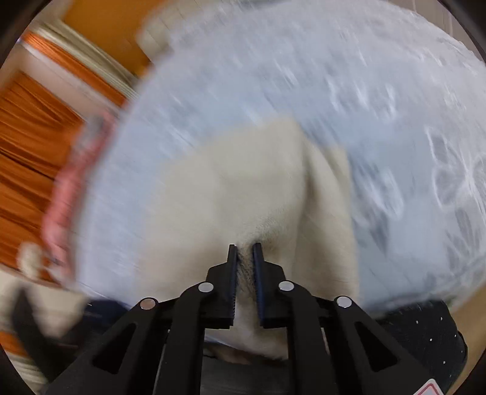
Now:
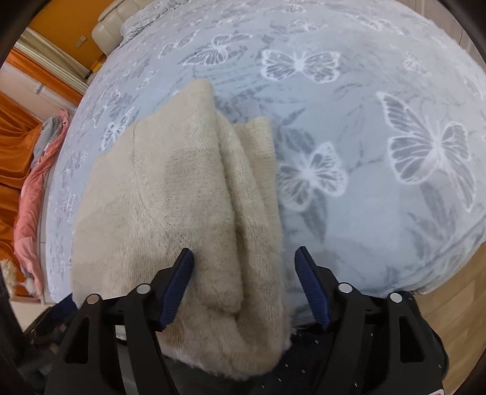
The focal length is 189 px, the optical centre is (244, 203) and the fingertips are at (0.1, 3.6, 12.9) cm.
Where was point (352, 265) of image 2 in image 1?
[404, 272]
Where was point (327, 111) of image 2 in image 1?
[387, 143]
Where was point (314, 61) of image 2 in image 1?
[372, 91]
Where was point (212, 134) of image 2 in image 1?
[301, 160]
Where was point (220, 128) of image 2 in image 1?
[307, 156]
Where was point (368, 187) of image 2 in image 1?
[417, 210]
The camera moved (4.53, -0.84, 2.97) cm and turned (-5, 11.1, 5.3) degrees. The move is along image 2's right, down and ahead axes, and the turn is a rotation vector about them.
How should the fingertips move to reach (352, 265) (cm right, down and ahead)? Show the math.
In image 1: (404, 272)
Lens distortion: too large to triangulate
Estimated depth ~ 12.7 cm
Right of the camera ~ 8.6 cm
Down from the camera ~ 4.9 cm
From the fingertips = (right, down, depth) - fingertips = (8.6, 4.9, 12.7) - (0.1, 3.6, 12.9) = (8.5, 1.3, -0.2) cm
Would the fingertips close on that exact spot? no
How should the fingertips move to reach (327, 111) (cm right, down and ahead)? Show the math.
In image 1: (387, 143)
Lens distortion: too large to triangulate
Estimated depth ~ 16.4 cm
Right of the camera ~ 8.5 cm
Down from the camera ~ -9.5 cm
From the fingertips = (right, down, depth) - fingertips = (8.5, -9.5, 16.4) - (0.1, 3.6, 12.9) = (8.4, -13.1, 3.5) cm
Would the fingertips close on that exact spot? no
